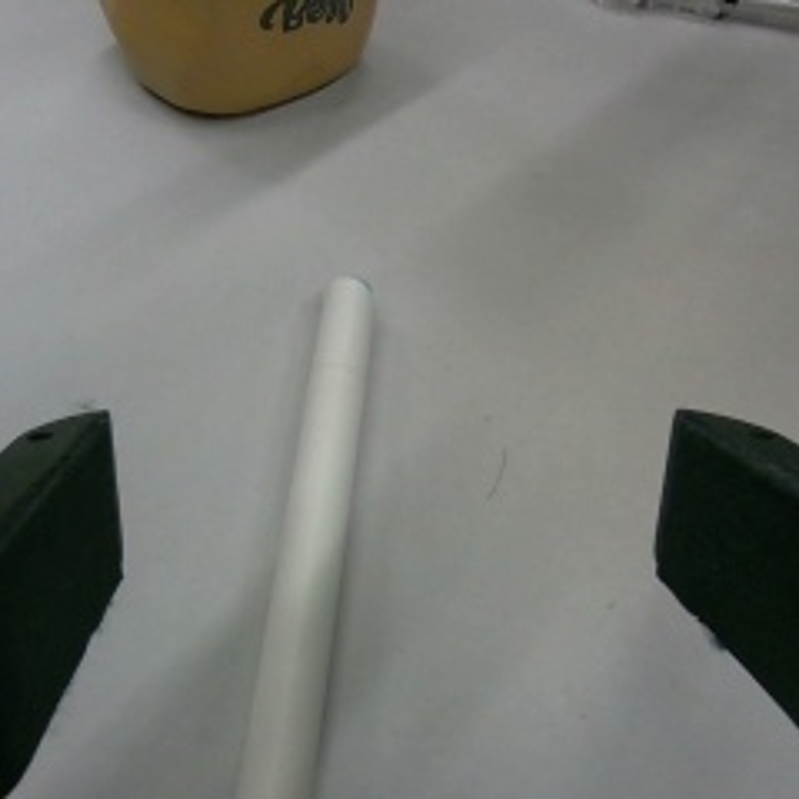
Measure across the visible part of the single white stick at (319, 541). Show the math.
Actual size: about 1.3 cm
Edges: (283, 536), (345, 546)
Apparent size = sqrt((345 - 283)^2 + (546 - 536)^2) = 63 px
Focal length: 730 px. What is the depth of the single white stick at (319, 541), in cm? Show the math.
Distance from the camera = focal length * actual size / apparent size = 730 * 1.3 / 63 = 15.1 cm
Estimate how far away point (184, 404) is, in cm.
16.4
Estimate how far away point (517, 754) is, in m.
0.13
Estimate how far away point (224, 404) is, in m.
0.17
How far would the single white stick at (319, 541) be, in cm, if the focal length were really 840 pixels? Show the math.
Distance from the camera = focal length * actual size / apparent size = 840 * 1.3 / 63 = 17.3 cm
